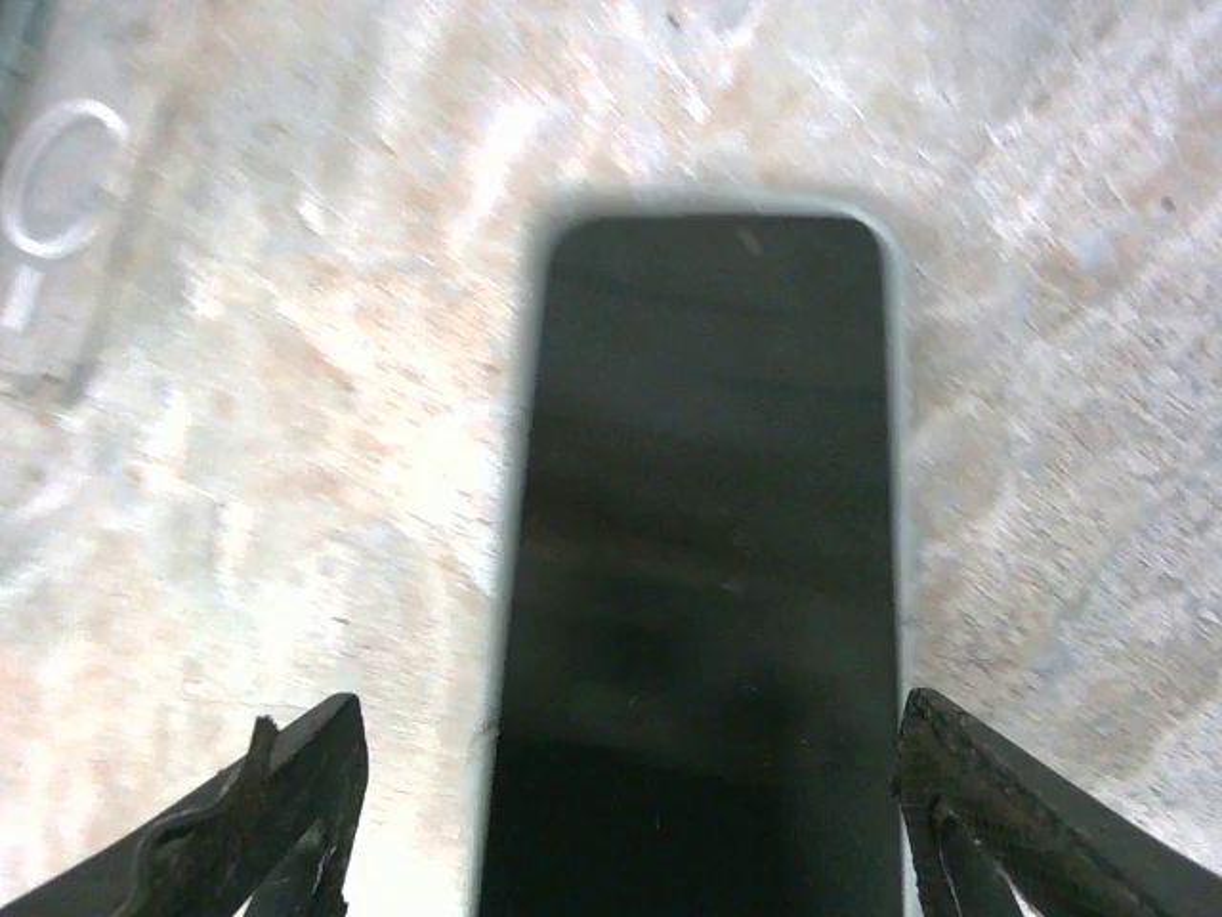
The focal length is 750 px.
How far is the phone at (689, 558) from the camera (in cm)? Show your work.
True size ≈ 8.2 cm
Opposite edges: (508, 558), (900, 558)
Size in pixels = 900 − 508 = 392 px
Distance from the camera = focal length × true size ÷ size in pixels = 750 × 8.2 ÷ 392 = 15.7 cm
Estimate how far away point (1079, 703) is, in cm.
13.0
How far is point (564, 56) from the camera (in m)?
0.192
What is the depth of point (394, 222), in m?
0.198
